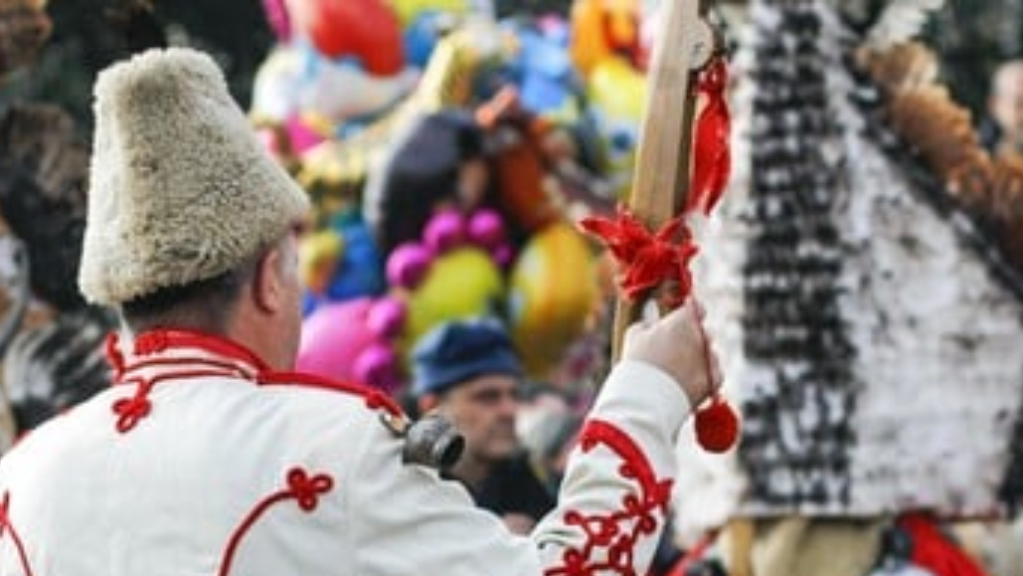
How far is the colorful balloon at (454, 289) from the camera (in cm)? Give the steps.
Endpoints: (406, 312), (502, 273)
Physical size ≈ 27.5 cm
Size in pixels = √((502 - 406)² + (312 - 273)²) = 104 px
Focal length ≈ 6610 px
Distance = focal length · physical size / size in pixels = 6610 · 27.5 / 104 = 1747.8 cm
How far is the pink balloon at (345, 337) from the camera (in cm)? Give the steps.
Endpoints: (300, 345), (397, 345)
Physical size ≈ 26.1 cm
Size in pixels = 397 - 300 = 97 px
Distance = focal length · physical size / size in pixels = 6610 · 26.1 / 97 = 1778.6 cm
